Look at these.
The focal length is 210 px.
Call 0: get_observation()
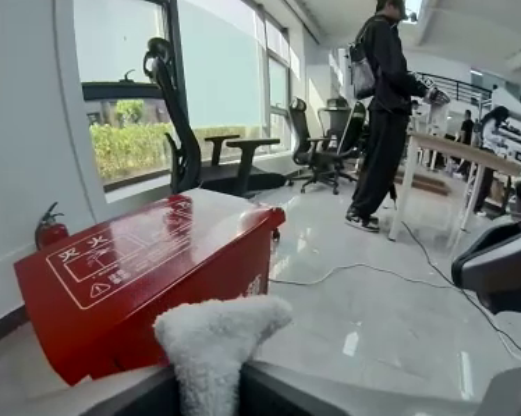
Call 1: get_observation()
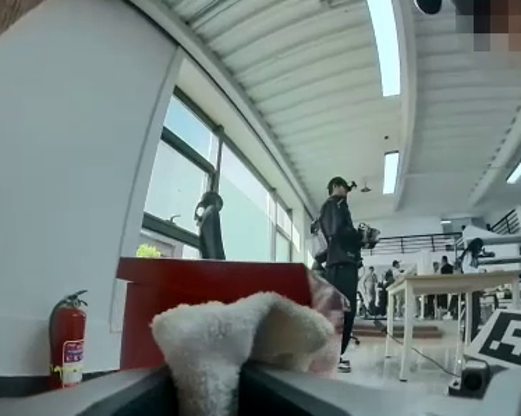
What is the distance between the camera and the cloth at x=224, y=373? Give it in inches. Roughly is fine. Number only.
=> 3
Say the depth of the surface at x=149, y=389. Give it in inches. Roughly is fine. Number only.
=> 2
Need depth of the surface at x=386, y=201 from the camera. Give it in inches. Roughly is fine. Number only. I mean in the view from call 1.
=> 183
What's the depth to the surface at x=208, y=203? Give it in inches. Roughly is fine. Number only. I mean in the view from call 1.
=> 49
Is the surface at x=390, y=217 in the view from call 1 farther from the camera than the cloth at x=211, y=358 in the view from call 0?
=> yes
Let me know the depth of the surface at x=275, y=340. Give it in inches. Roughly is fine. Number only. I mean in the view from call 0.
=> 26
